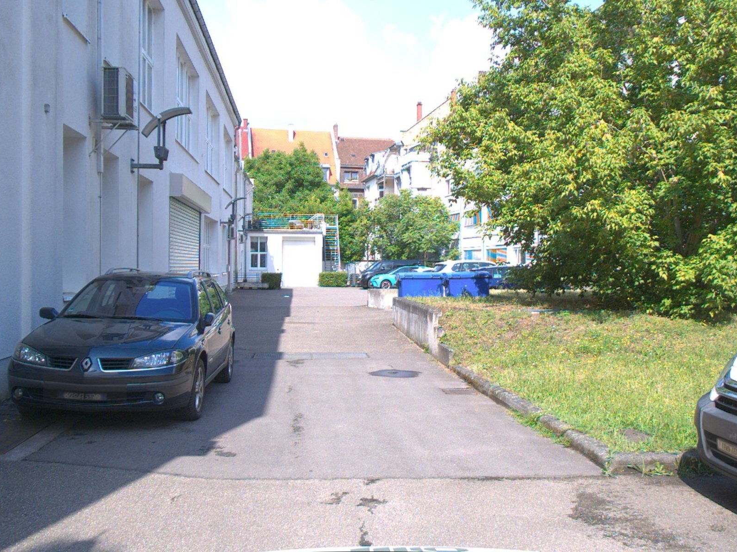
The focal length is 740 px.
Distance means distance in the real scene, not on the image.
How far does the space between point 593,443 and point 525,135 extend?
10.5 metres

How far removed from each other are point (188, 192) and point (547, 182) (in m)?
10.9

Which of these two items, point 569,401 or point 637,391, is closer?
point 569,401

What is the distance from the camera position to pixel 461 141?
16116 millimetres

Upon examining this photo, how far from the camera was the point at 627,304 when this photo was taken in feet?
47.8

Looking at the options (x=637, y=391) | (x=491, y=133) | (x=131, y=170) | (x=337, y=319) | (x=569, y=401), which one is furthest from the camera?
(x=337, y=319)

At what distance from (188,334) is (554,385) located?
175 inches

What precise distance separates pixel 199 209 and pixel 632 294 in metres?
14.7

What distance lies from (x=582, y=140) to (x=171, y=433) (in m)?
9.03

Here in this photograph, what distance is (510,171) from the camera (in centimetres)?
1419

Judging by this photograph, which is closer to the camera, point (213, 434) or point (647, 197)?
point (213, 434)

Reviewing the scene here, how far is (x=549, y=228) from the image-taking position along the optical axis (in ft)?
41.3

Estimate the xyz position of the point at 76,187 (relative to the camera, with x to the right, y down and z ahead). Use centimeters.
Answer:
(-401, -116, 1021)

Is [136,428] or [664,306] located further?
[664,306]

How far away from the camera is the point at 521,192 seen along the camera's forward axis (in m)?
14.1

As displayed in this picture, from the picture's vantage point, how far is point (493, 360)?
1186 centimetres

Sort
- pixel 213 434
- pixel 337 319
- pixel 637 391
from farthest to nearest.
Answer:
1. pixel 337 319
2. pixel 637 391
3. pixel 213 434

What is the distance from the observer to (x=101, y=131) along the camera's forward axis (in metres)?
11.7

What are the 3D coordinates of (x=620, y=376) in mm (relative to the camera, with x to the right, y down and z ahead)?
(3332, 1264, 9852)

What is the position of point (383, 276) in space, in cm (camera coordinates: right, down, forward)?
(93, 2, 4754)

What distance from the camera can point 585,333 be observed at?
40.1 ft

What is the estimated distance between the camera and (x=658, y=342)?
37.5 feet

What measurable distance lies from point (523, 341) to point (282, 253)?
44.4 metres
